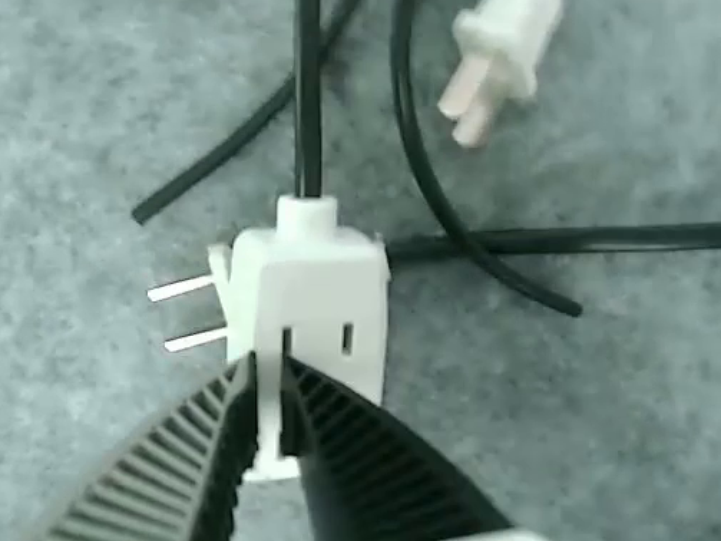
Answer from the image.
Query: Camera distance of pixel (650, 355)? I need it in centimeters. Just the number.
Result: 14.9
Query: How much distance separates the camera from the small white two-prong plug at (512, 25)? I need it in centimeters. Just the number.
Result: 12.6
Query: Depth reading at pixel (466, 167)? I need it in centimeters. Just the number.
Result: 14.8
